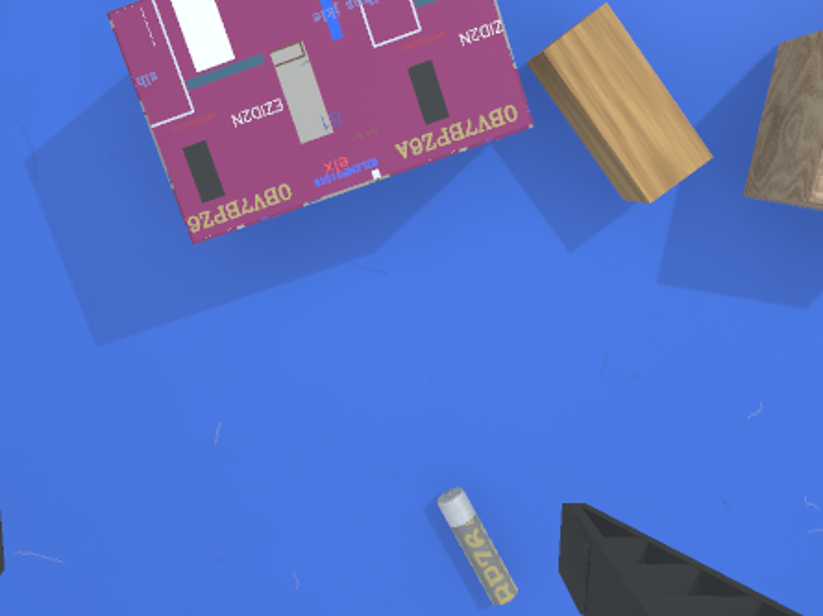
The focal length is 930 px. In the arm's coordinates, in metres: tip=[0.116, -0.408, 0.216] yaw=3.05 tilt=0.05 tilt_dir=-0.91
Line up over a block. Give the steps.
Block: pixel (620, 108)
Where the gripper would land: (324, 356)
Offset right in the picture ≈ 0.090 m
Offset up in the picture ≈ 0.085 m
Picture right, in the arm's axes = (cos(yaw), sin(yaw)) = (cos(3.05), sin(3.05)) = (-0.996, 0.091)
Picture up, in the arm's axes = (-sin(yaw), cos(yaw)) = (-0.091, -0.996)
Move = offset right × picture right + offset up × picture up = 0.090 × (-0.996, 0.091) + 0.085 × (-0.091, -0.996) = (-0.097, -0.076) m
New position = tip + move = (0.116, -0.408) + (-0.097, -0.076) = (0.019, -0.484) m
Length of the move = √((-0.097)² + (-0.076)²) = 0.123 m
Lined up already (within 0.02 m)? 0.123 ≥ 0.02, so no
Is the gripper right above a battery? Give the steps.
Battery: pixel (478, 546)
Where the gripper would land: (324, 356)
Offset right in the picture ≈ 0.055 m
Offset up in the picture ≈ -0.066 m
Picture right, in the arm's axes = (cos(yaw), sin(yaw)) = (cos(3.05), sin(3.05)) = (-0.996, 0.091)
Picture up, in the arm's axes = (-sin(yaw), cos(yaw)) = (-0.091, -0.996)
Move = offset right × picture right + offset up × picture up = 0.055 × (-0.996, 0.091) + (-0.066) × (-0.091, -0.996) = (-0.049, 0.071) m
New position = tip + move = (0.116, -0.408) + (-0.049, 0.071) = (0.067, -0.337) m
Length of the move = √((-0.049)² + 0.071²) = 0.086 m
Lined up (within 0.02 m)? 0.086 ≥ 0.02, so no
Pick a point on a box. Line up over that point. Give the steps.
Box: pixel (324, 65)
Where the gripper would land: (324, 356)
Offset right in the picture ≈ 0.003 m
Offset up in the picture ≈ 0.092 m
Picture right, in the arm's axes = (cos(yaw), sin(yaw)) = (cos(3.05), sin(3.05)) = (-0.996, 0.091)
Picture up, in the arm's axes = (-sin(yaw), cos(yaw)) = (-0.091, -0.996)
Move = offset right × picture right + offset up × picture up = 0.003 × (-0.996, 0.091) + 0.092 × (-0.091, -0.996) = (-0.011, -0.091) m
New position = tip + move = (0.116, -0.408) + (-0.011, -0.091) = (0.105, -0.499) m
Length of the move = √((-0.011)² + (-0.091)²) = 0.092 m
Lined up already (within 0.02 m)? 0.092 ≥ 0.02, so no
